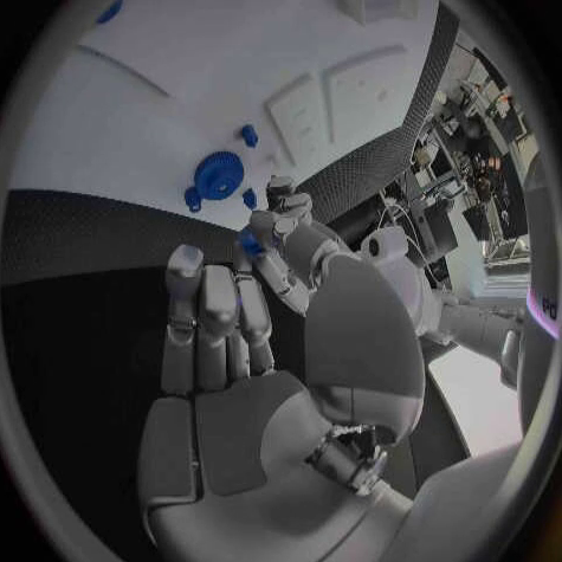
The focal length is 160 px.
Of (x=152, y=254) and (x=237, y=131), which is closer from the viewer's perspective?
(x=237, y=131)

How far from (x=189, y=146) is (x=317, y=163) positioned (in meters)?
0.200

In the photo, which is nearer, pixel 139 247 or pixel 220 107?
pixel 220 107

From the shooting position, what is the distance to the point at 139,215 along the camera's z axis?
148 mm

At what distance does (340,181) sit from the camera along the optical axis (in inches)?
13.16

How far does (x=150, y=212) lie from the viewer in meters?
0.158

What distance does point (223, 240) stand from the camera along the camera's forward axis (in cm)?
34.6

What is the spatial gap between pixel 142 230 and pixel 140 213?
0.109 feet

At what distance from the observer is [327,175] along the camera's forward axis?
11.40 inches

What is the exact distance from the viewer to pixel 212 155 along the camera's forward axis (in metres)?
0.139

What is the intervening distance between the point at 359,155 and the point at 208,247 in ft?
1.173

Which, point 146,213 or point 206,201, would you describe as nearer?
point 146,213

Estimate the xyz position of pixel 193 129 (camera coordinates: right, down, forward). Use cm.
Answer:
(-7.7, -10.8, 10.4)

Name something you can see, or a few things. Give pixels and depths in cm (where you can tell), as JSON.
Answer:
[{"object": "board", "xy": [127, 129]}, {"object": "blue gear", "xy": [213, 178], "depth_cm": 15.0}]

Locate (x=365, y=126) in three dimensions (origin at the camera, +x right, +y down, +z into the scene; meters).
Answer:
(0.130, -0.189, 0.181)

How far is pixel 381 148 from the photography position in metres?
0.253

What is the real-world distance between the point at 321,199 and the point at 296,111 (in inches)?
10.64

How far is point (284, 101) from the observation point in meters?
0.114
